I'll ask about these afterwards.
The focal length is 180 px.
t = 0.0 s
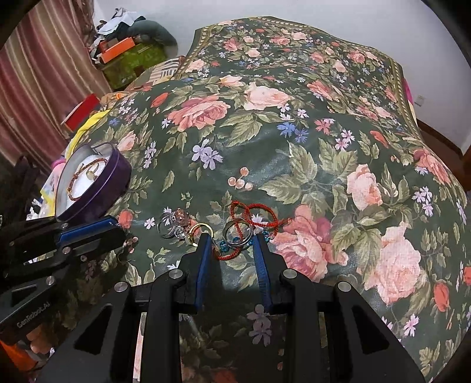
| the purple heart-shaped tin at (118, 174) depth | 15.3 centimetres. |
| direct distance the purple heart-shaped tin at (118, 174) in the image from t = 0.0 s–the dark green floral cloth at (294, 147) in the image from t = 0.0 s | 16.2 centimetres. |
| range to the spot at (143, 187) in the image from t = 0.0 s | 16.2 centimetres. |
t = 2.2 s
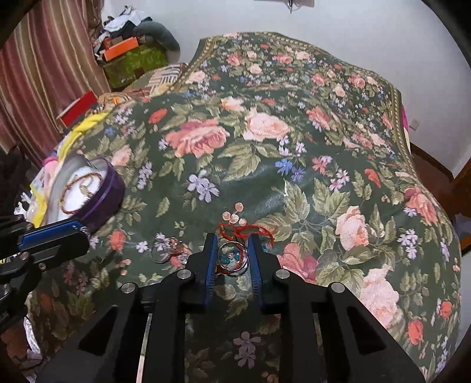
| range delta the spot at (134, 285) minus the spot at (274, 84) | -30.8 centimetres. |
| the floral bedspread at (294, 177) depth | 14.3 centimetres. |
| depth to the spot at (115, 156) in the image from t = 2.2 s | 20.1 centimetres. |
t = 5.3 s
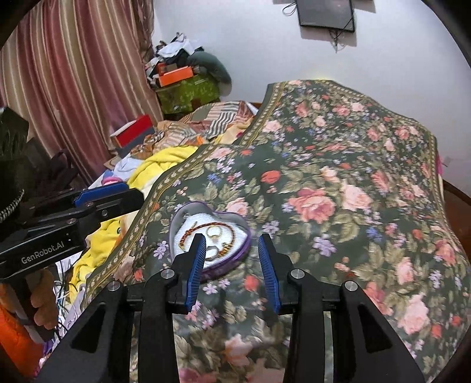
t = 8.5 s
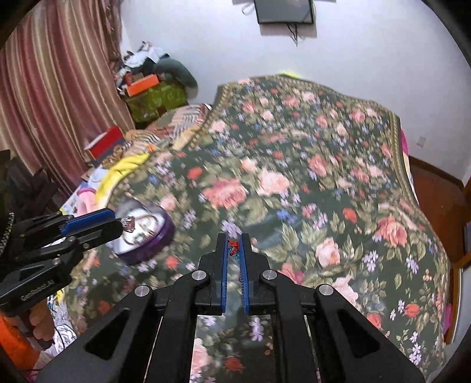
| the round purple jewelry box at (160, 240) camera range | 23.6 centimetres. |
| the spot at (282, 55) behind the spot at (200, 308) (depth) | 95.3 centimetres. |
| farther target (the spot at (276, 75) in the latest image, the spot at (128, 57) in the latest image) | The spot at (128, 57) in the latest image. |
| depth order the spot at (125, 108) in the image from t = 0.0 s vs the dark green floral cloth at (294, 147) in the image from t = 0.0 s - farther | The spot at (125, 108) in the image from t = 0.0 s. |
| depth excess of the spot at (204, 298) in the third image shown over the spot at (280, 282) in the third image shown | 10.9 centimetres. |
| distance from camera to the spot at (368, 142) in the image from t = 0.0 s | 11.9 centimetres. |
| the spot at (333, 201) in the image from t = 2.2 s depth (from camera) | 13.1 centimetres. |
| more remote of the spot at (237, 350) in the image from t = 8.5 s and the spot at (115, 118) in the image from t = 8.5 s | The spot at (115, 118) in the image from t = 8.5 s. |
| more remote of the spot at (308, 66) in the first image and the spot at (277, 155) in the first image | The spot at (308, 66) in the first image. |
